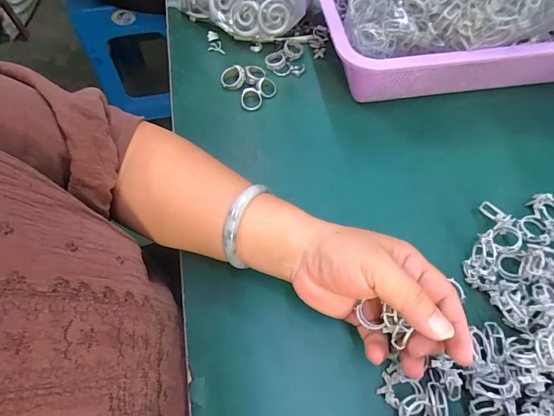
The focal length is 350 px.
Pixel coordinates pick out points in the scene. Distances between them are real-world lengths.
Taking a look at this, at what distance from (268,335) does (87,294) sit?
146 mm

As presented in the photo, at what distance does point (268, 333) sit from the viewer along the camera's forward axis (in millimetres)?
283

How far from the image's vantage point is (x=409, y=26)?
0.331 meters

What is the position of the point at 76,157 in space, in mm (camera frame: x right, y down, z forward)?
(-138, -35, 239)

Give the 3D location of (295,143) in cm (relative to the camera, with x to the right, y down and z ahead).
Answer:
(1.9, -6.8, 37.0)

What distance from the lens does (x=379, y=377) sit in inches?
10.61

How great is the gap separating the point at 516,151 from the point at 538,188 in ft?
0.149

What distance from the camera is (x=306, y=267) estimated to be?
237mm

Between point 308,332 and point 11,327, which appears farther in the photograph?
point 308,332

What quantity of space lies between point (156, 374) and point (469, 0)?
0.388 metres

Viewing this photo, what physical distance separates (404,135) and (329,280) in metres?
0.215

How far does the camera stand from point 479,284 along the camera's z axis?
0.294 meters

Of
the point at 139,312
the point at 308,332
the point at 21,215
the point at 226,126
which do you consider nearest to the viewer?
the point at 21,215

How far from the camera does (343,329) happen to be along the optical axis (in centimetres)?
28.4

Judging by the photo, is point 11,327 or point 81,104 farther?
point 81,104

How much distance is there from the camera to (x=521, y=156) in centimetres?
36.1

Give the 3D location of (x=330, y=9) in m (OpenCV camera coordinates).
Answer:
(0.052, -0.192, 0.336)

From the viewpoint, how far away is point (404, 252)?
9.22 inches

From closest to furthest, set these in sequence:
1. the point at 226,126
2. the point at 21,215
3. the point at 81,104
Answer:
1. the point at 21,215
2. the point at 81,104
3. the point at 226,126

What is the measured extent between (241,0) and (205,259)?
301 millimetres

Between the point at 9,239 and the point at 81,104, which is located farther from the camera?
the point at 81,104

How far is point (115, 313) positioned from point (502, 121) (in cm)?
41.5

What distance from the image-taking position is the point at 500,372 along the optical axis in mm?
256
